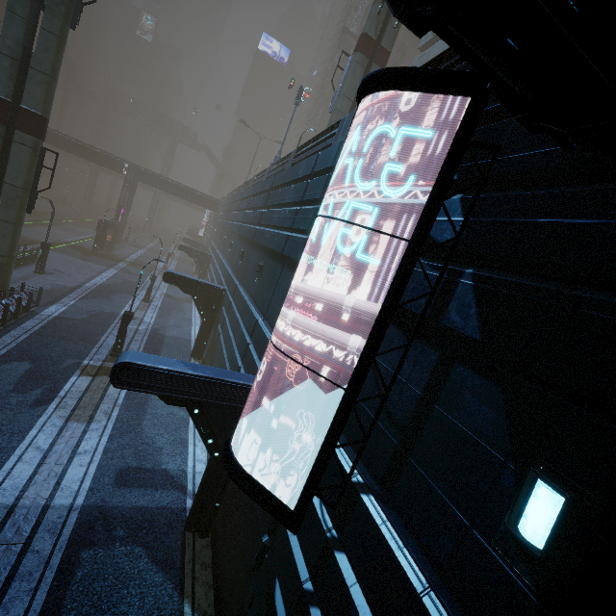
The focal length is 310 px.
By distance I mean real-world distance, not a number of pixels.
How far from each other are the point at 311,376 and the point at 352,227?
3313 mm

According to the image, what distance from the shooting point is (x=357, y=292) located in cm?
601

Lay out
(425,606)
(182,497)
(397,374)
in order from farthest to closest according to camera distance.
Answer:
(182,497), (397,374), (425,606)

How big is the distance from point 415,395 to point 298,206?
8765 millimetres

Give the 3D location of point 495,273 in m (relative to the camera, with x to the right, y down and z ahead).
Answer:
(2.03, -0.37, 3.33)

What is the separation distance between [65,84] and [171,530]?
97.6m

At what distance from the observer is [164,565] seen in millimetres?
7832

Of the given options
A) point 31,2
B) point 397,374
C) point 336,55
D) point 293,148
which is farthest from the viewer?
point 293,148

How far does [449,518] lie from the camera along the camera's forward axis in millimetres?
3201

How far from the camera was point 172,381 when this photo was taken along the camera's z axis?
7.36m

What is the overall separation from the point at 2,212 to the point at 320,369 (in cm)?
1872

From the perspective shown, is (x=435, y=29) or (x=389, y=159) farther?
(x=389, y=159)

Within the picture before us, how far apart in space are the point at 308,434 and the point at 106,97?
102462mm

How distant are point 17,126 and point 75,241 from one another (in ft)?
107

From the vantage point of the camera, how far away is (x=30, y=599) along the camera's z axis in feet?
20.7

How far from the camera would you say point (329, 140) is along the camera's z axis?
35.9ft

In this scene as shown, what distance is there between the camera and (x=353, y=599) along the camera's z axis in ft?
12.2

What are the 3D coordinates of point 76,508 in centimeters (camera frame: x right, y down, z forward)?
(-627, 544, 834)

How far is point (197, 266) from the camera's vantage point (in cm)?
3531

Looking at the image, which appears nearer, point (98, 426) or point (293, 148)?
point (98, 426)

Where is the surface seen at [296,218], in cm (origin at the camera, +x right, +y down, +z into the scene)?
(-37, -295, 1020)

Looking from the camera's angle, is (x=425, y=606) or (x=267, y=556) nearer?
(x=425, y=606)

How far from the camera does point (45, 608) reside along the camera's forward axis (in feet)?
20.6
